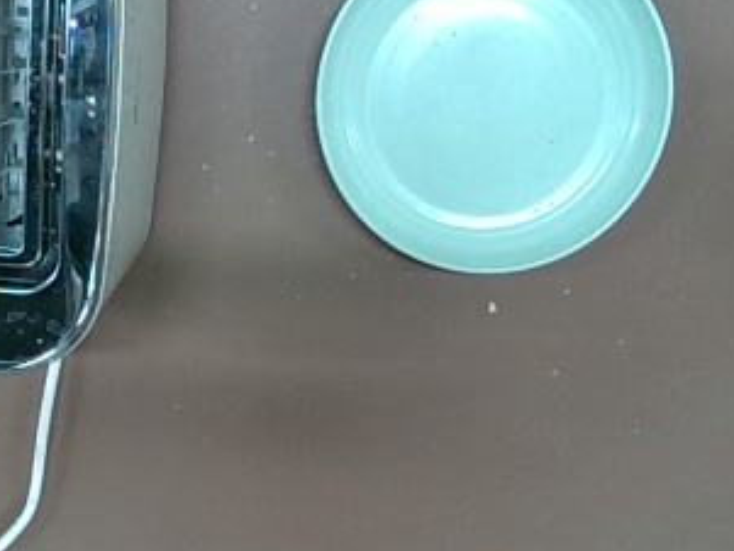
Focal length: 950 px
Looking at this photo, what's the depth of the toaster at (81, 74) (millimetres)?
357

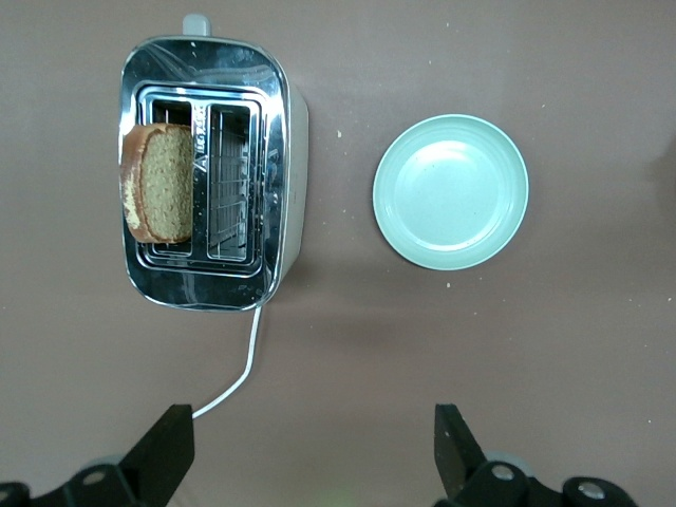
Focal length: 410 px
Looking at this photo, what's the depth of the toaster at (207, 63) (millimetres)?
346

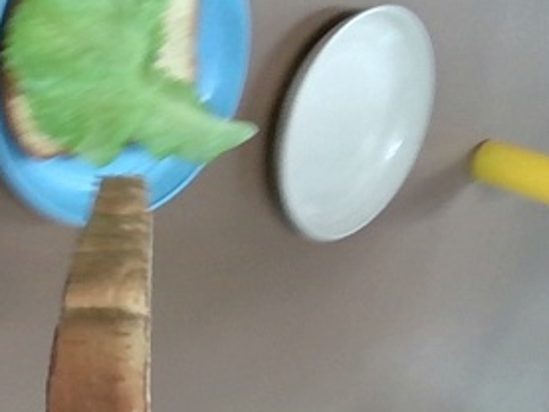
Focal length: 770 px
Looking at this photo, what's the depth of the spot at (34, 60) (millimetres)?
409

